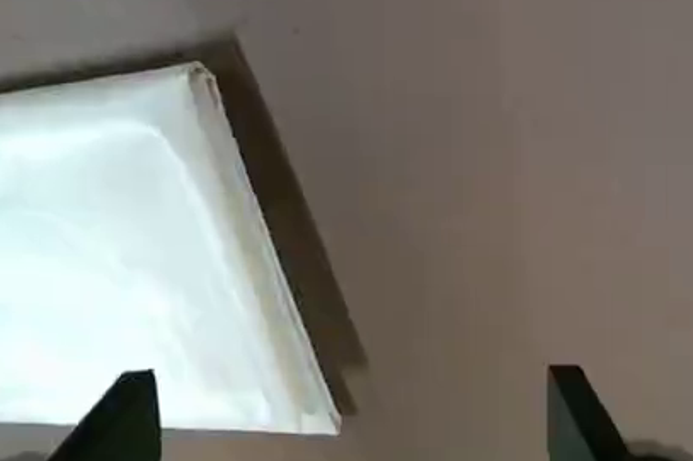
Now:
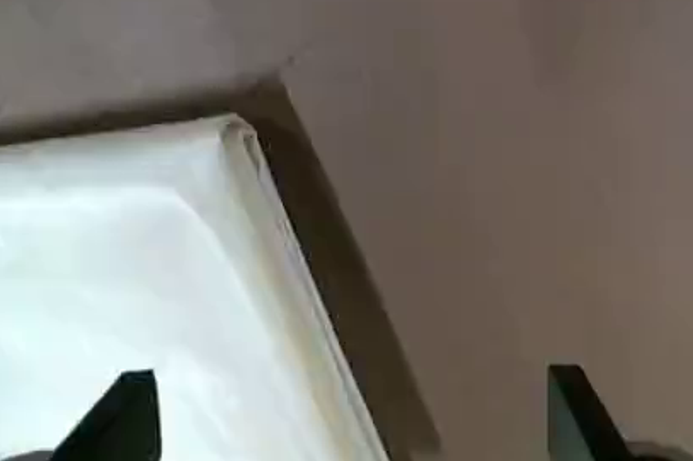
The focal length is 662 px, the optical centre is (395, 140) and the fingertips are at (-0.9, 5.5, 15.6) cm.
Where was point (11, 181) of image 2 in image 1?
[9, 121]
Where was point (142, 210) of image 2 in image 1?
[121, 146]
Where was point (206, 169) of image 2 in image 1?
[176, 108]
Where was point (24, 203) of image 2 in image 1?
[21, 141]
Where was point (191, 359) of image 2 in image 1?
[156, 283]
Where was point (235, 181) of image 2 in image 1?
[198, 116]
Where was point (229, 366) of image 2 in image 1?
[188, 288]
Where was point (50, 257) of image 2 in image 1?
[38, 193]
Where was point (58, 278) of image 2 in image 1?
[44, 212]
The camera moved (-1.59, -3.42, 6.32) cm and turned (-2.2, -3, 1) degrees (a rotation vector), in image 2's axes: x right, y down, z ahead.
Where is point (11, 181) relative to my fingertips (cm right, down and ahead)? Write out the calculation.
Same point in image 1: (9, 121)
Lens distortion: small
Corrected for the turn = (9, 121) rotated by (2.2, 3, -1) degrees = (53, 103)
Shift in y = 103 - 181 = -78 px
Pixels from centre = 103 - 140 = -37 px
Depth = (focal length * move down - pixels from centre * move ahead) / shift = (662 * (-3.42) - (-37) * 6.32) / (-78) = (-2264.04 - (-233.84)) / (-78) = -2030.2 / (-78) = 26.0 cm
Right of the camera ~ -15.3 cm
Down from the camera ~ 1.6 cm
Offset = (right, down, depth) - fingertips = (-15.3, 1.6, 26.0) - (-0.9, 5.5, 15.6) = (-14.4, -3.9, 10.4) cm
Would closing now pinch that exact spot? no
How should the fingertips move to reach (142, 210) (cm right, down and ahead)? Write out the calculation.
Same point in image 1: (121, 146)
Lens distortion: small
Corrected for the turn = (121, 146) rotated by (2.2, 3, -1) degrees = (161, 125)
Shift in y = 125 - 210 = -85 px
Pixels from centre = 125 - 140 = -15 px
Depth = (focal length * move down - pixels from centre * move ahead) / shift = (662 * (-3.42) - (-15) * 6.32) / (-85) = (-2264.04 - (-94.8)) / (-85) = -2169.24 / (-85) = 25.5 cm
Right of the camera = (x - centre x) * depth / focal length = (142 - 395) * 25.5 / 662 = -9.7 cm
Down from the camera = (y - centre y) * depth / focal length = (210 - 140) * 25.5 / 662 = 2.7 cm
Offset = (right, down, depth) - fingertips = (-9.7, 2.7, 25.5) - (-0.9, 5.5, 15.6) = (-8.8, -2.8, 9.9) cm
Would closing now pinch that exact spot? no
